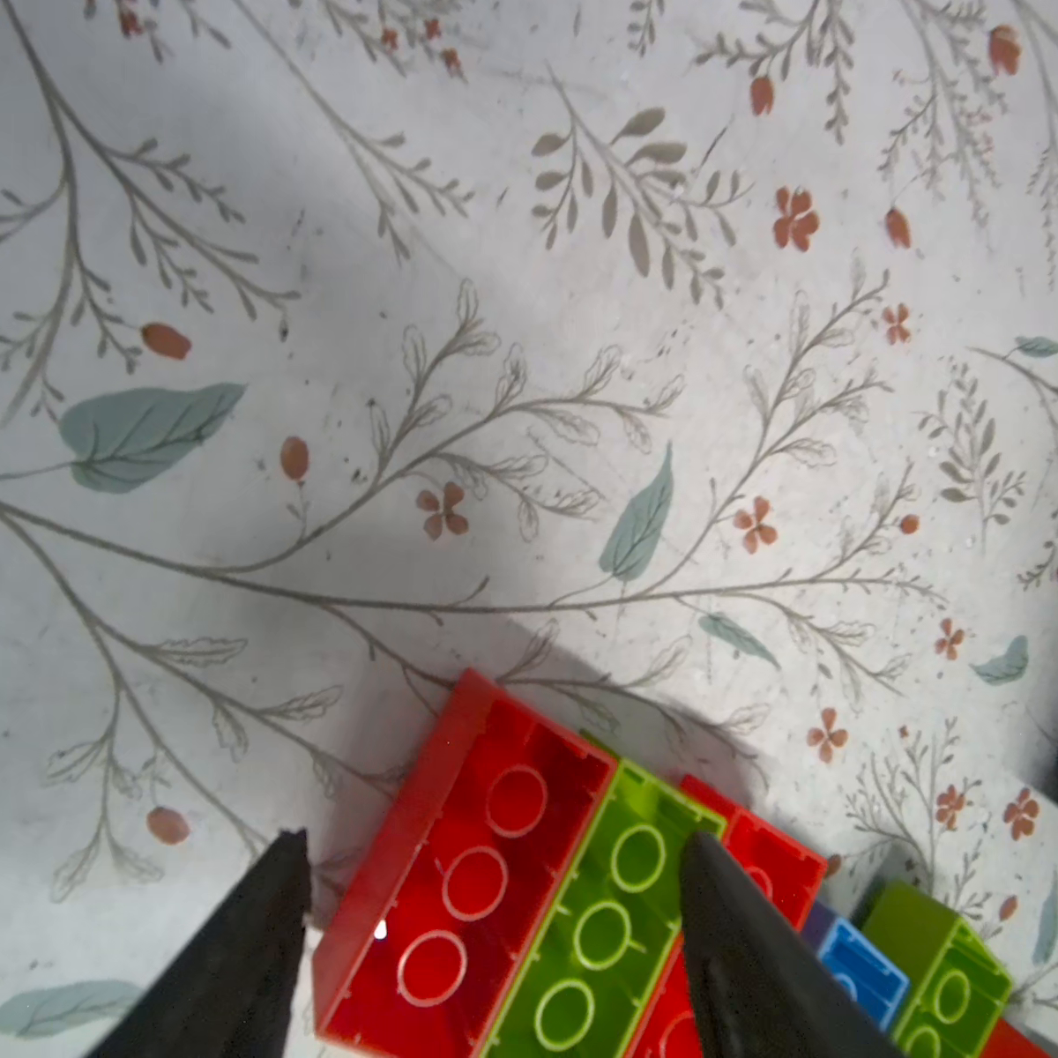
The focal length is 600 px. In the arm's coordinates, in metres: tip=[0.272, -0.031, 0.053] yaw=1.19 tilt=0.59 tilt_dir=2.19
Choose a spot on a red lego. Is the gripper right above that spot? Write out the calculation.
Red lego: at (458, 879)
Where the gripper would land: (452, 807)
Offset right in the image: about 0.000 m
Offset up in the image: about -0.013 m
Image right, in the arm's axes = (cos(yaw), sin(yaw)) = (cos(1.19), sin(1.19)) = (0.372, 0.928)
Image up, in the arm's axes = (-sin(yaw), cos(yaw)) = (-0.928, 0.372)
Move = offset right * image right + offset up * image up = 0.000 * (0.372, 0.928) + (-0.013) * (-0.928, 0.372) = (0.012, -0.005) m
Target = tip + move = (0.272, -0.031) + (0.012, -0.005) = (0.284, -0.036) m
Distance to move = sqrt(0.012^2 + (-0.005)^2) = 0.013 m
Lined up (within 0.02 m)? 0.013 < 0.02, so yes
